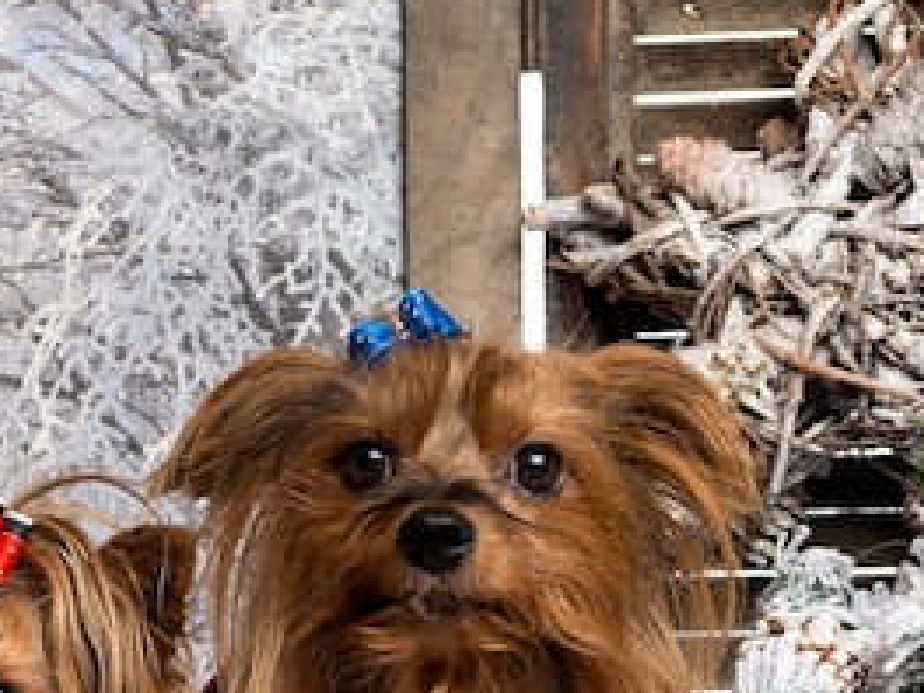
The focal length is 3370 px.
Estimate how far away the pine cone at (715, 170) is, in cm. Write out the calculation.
Endpoints: (655, 152), (791, 196)
Actual size ~ 12.1 cm
Size in pixels = sqrt((791 - 655)**2 + (196 - 152)**2) = 143 px
Depth = focal length * actual size / size in pixels = 3370 * 12.1 / 143 = 285.2 cm
